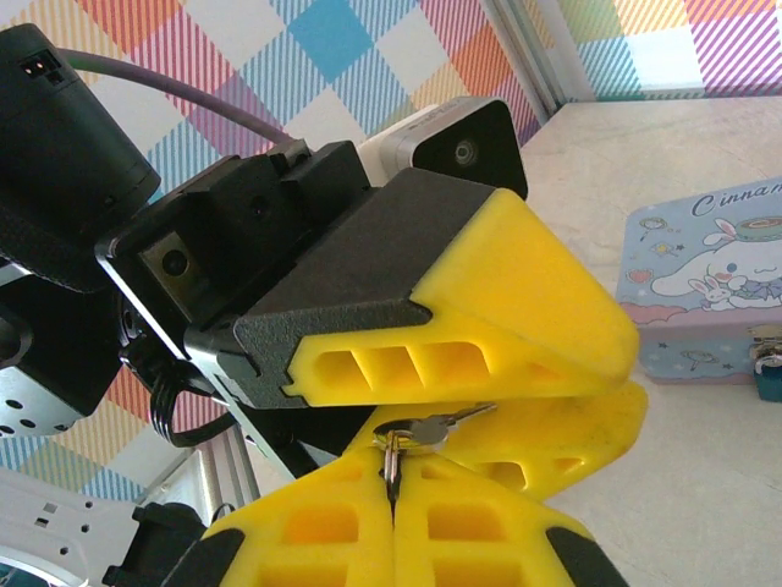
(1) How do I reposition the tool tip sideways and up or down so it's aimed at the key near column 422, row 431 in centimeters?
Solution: right by 0.6, then up by 0.5
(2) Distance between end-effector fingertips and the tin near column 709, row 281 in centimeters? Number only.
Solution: 31.6
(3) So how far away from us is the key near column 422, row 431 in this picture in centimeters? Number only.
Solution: 9.8
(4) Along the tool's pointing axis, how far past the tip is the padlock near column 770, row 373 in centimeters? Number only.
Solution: 18.4
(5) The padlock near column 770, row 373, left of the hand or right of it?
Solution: right
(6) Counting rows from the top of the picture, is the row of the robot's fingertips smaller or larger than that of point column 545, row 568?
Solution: smaller
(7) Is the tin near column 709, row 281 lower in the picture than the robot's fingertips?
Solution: no
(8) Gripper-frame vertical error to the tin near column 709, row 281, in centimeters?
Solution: down by 6.0
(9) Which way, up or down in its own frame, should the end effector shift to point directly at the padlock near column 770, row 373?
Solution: down
